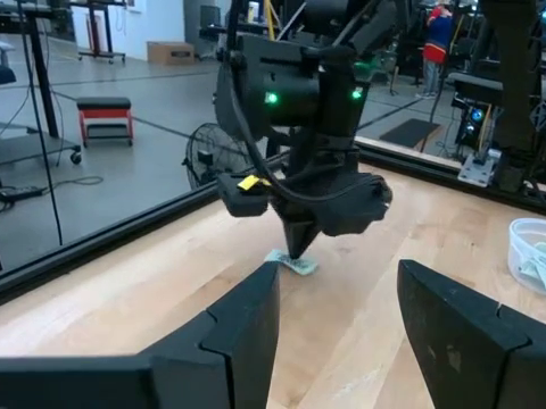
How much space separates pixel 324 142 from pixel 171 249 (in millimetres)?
219

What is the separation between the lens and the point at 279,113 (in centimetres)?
28.1

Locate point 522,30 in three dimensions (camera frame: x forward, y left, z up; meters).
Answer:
(0.412, -0.296, 0.207)

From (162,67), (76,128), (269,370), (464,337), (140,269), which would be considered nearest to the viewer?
(464,337)

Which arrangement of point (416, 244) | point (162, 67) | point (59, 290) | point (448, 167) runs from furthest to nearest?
point (162, 67), point (448, 167), point (416, 244), point (59, 290)

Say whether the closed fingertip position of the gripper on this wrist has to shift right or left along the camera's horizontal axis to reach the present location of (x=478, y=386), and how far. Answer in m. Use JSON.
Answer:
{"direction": "right", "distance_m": 0.018}

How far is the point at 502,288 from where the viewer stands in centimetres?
39.9

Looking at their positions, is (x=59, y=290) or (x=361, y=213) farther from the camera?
(x=59, y=290)

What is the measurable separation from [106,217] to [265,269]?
1.946 metres

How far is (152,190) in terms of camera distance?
2168 mm

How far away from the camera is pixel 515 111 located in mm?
525

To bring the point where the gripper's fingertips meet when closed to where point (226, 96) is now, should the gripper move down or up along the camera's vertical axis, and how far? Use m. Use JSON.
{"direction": "up", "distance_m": 0.102}

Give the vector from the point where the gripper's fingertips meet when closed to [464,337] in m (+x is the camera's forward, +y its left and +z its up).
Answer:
(-0.042, -0.017, -0.005)

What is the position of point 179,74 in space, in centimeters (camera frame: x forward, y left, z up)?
(490.8, 120.9, 169.5)

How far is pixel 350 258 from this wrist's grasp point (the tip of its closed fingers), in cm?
33.9

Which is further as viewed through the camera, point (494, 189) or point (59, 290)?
point (494, 189)

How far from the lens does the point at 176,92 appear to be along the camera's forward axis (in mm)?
4149

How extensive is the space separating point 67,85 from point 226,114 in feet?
13.252

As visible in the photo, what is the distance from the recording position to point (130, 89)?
4.078 metres

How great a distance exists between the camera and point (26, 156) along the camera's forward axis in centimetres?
219.8

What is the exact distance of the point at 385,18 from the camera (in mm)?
271

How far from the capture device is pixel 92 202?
1.998m

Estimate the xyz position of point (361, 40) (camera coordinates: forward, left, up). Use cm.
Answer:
(27.5, -6.7, 12.5)

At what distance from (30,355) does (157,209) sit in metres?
0.216

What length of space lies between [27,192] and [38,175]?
259 millimetres

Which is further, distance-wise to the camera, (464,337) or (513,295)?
(513,295)

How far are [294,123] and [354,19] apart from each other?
0.089 metres
